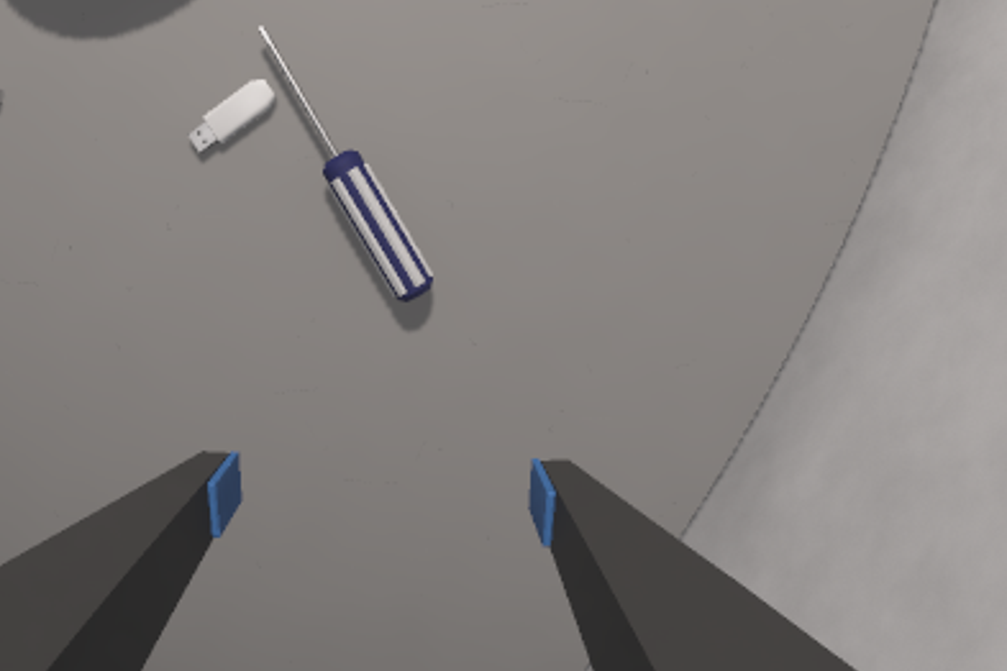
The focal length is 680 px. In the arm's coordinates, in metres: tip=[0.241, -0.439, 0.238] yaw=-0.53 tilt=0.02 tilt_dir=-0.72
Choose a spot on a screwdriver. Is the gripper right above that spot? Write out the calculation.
Screwdriver: pixel (367, 208)
Spot straight below the gripper: (397, 316)
Gap right in the image ~ -0.015 m
Gap up in the image ~ 0.055 m
Image right, in the arm's axes = (cos(yaw), sin(yaw)) = (cos(-0.53), sin(-0.53)) = (0.863, -0.506)
Image up, in the arm's axes = (-sin(yaw), cos(yaw)) = (0.506, 0.863)
Move = gap right * image right + gap up * image up = -0.015 * (0.863, -0.506) + 0.055 * (0.506, 0.863) = (0.015, 0.055) m
Goal = tip + move = (0.241, -0.439) + (0.015, 0.055) = (0.256, -0.384) m
Length of the move = sqrt(0.015**2 + 0.055**2) = 0.057 m
Lined up (within 0.02 m)? 0.057 >= 0.02, so no
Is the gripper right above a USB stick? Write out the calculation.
USB stick: pixel (234, 113)
Spot straight below the gripper: (397, 316)
Gap right in the image ~ -0.085 m
Gap up in the image ~ 0.104 m
Image right, in the arm's axes = (cos(yaw), sin(yaw)) = (cos(-0.53), sin(-0.53)) = (0.863, -0.506)
Image up, in the arm's axes = (-sin(yaw), cos(yaw)) = (0.506, 0.863)
Move = gap right * image right + gap up * image up = -0.085 * (0.863, -0.506) + 0.104 * (0.506, 0.863) = (-0.021, 0.133) m
Goal = tip + move = (0.241, -0.439) + (-0.021, 0.133) = (0.220, -0.306) m
Length of the move = sqrt((-0.021)**2 + 0.133**2) = 0.135 m
Lined up (within 0.02 m)? 0.135 >= 0.02, so no
